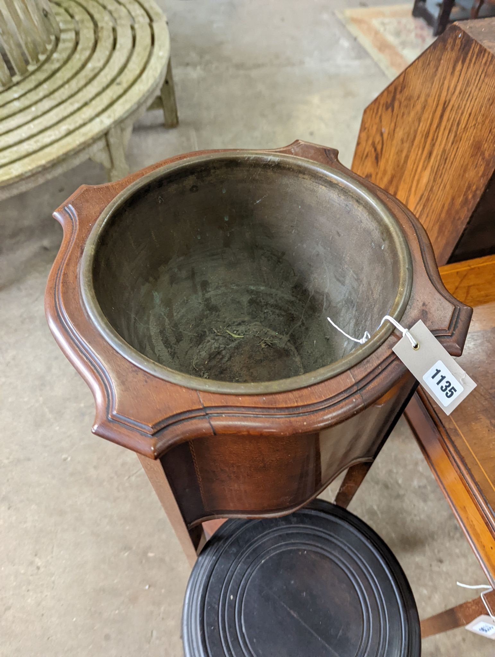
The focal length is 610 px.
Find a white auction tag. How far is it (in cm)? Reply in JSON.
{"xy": [434, 368], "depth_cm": 51.7}
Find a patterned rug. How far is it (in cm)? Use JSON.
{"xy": [388, 35], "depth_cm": 199.3}
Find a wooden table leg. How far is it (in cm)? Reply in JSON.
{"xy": [173, 509], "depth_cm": 63.1}
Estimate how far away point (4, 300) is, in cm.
121.5
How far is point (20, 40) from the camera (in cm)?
115.0
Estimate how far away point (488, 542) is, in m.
0.62
